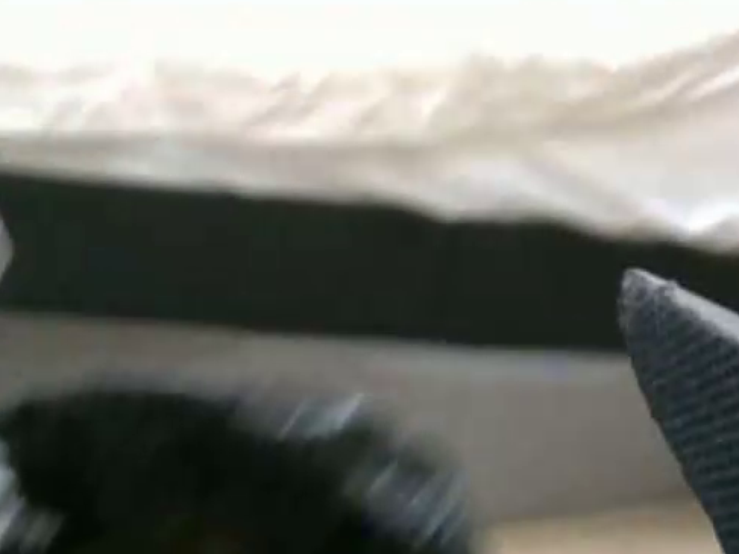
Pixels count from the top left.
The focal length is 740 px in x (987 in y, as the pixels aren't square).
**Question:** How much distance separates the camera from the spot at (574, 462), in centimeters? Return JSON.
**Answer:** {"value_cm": 101.5}

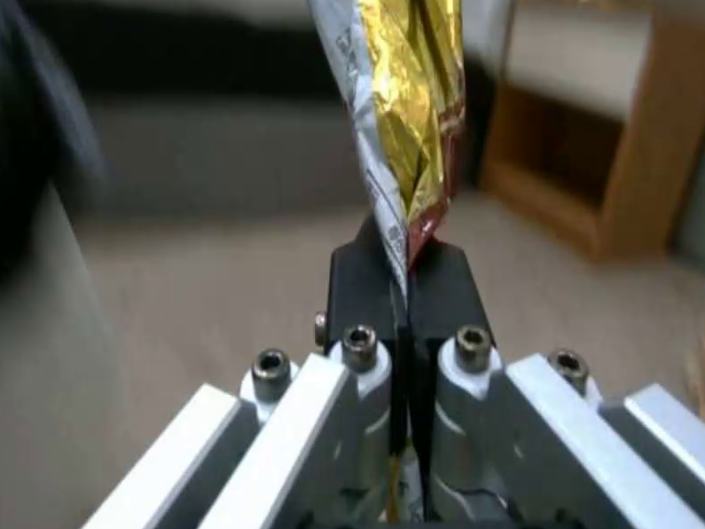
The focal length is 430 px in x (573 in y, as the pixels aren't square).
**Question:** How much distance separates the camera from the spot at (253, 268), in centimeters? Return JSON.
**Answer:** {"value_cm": 67.7}

